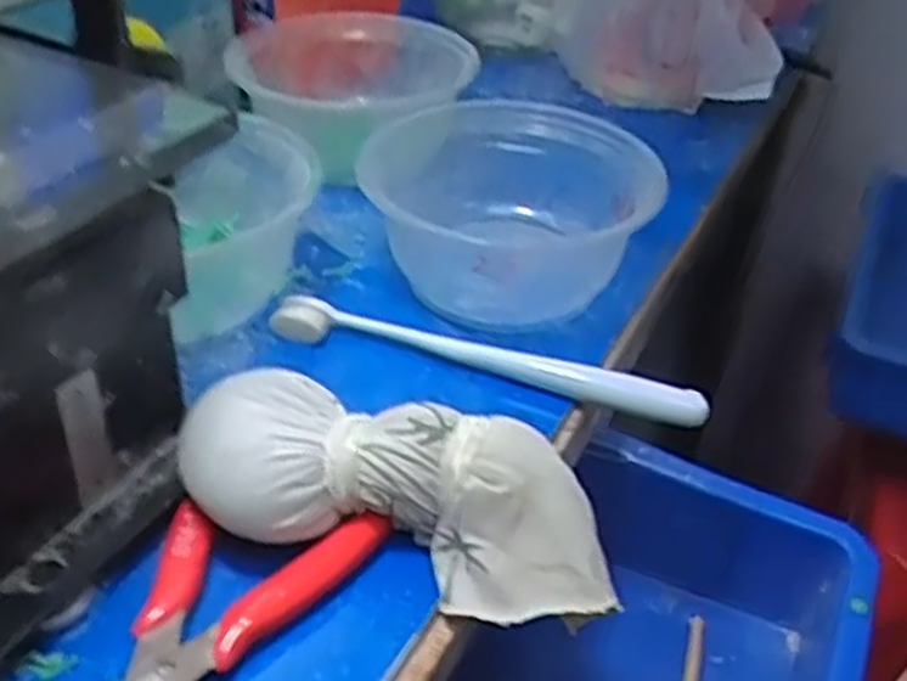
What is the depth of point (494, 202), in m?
0.417
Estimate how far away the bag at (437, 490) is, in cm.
31.5
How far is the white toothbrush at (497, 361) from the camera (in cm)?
39.8
